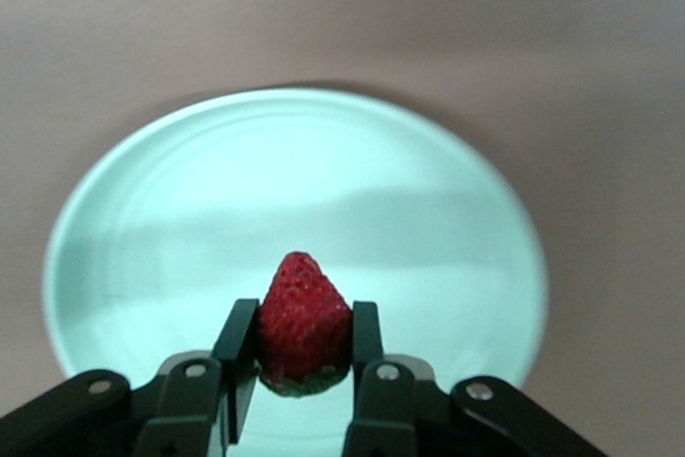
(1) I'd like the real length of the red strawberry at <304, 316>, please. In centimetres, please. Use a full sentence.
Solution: The physical length of the red strawberry at <304, 316> comes to roughly 3.7 centimeters.
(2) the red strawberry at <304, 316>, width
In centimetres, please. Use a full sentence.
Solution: The red strawberry at <304, 316> is approximately 2.4 centimeters in width.
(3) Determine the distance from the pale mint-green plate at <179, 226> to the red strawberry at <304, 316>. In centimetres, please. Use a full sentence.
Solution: Between the pale mint-green plate at <179, 226> and the red strawberry at <304, 316>, the distance is 10.4 centimeters.
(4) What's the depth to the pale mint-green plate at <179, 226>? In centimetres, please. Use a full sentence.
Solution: The pale mint-green plate at <179, 226> has a depth from the camera of 22.2 centimeters.
